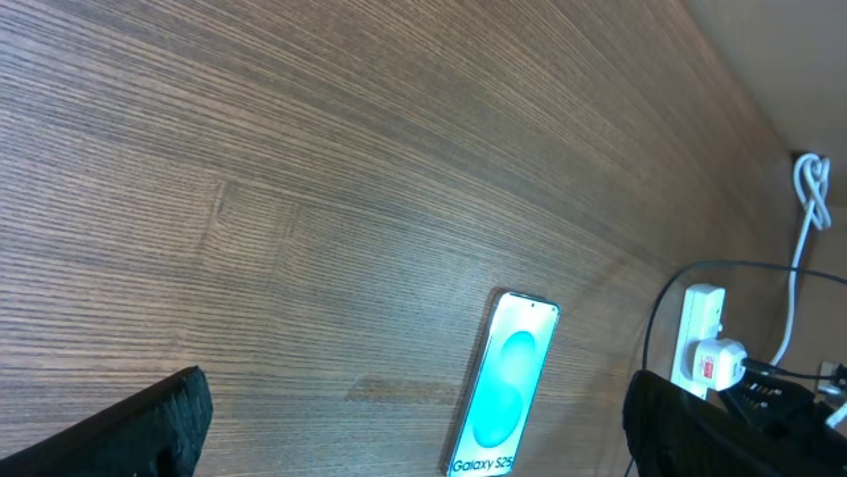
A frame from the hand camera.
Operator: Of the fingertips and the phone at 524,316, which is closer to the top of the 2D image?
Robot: The phone at 524,316 is nearer the top of the 2D image than the fingertips.
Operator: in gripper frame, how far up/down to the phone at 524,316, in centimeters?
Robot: Move 12.2 cm down.
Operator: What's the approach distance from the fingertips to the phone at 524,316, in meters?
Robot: 0.195 m or so.
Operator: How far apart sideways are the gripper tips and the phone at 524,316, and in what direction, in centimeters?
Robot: From here, 7.6 cm to the right.
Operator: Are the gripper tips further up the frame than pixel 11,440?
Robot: Yes.
